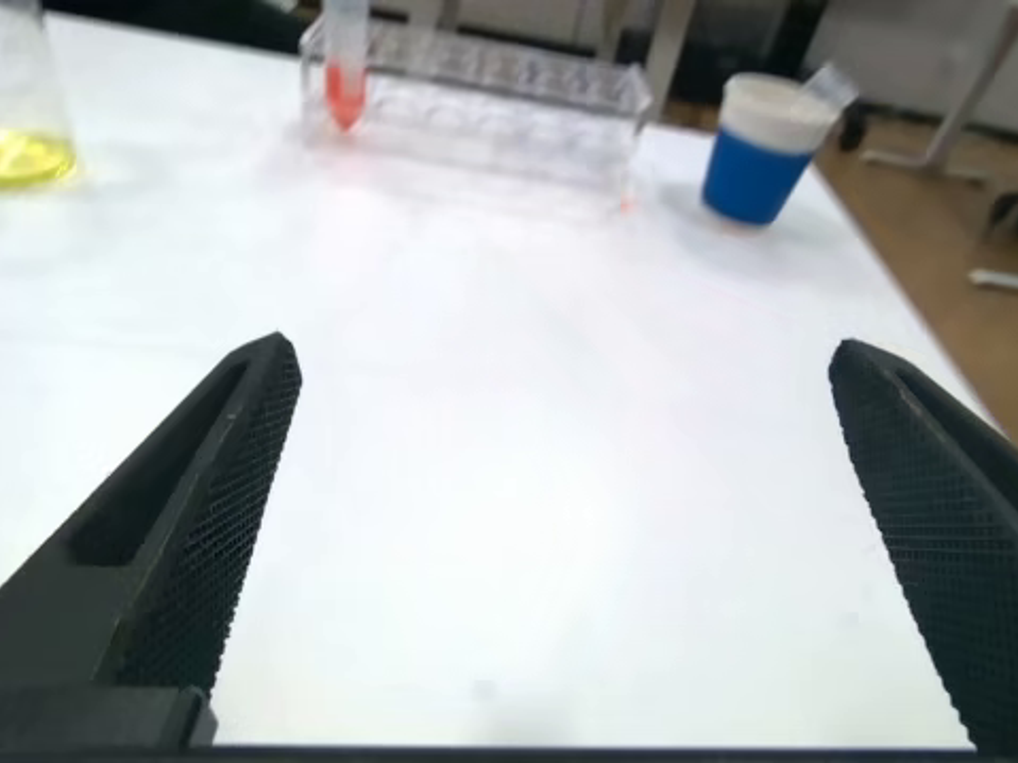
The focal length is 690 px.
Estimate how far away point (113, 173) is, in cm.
42.6
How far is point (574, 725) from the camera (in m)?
0.225
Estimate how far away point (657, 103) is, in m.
1.737
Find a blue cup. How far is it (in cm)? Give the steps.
Location: (776, 117)
Edge pixels: (716, 209), (793, 83)
Apparent span = √((793 − 716)² + (209 − 83)²) = 148 px
Physical span ≈ 10.3 cm
Distance from the camera = focal length × physical span ÷ apparent span = 690 × 10.3 ÷ 148 = 48.0 cm
